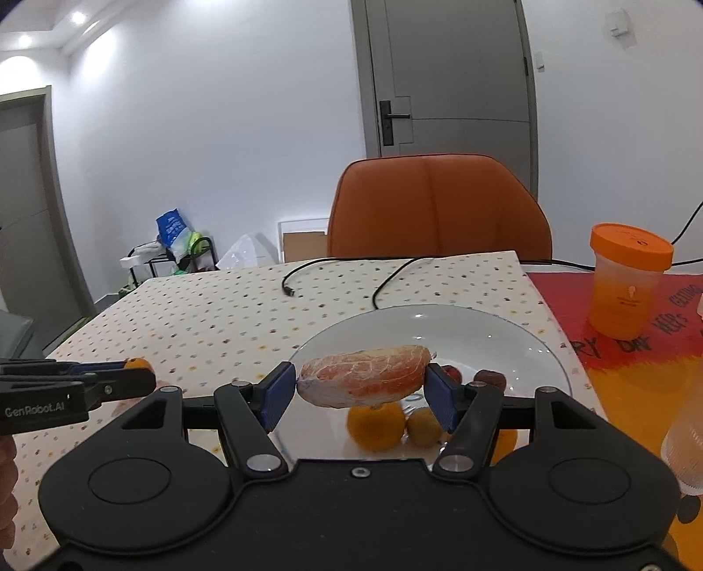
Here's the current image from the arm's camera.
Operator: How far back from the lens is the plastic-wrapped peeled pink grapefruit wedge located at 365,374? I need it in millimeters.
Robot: 123 mm
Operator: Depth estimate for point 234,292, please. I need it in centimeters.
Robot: 47.9 cm
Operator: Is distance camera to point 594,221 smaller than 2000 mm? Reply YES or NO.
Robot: YES
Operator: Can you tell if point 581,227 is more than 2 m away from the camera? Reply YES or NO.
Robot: NO
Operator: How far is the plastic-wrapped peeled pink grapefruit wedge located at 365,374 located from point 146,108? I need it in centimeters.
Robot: 238.5 cm
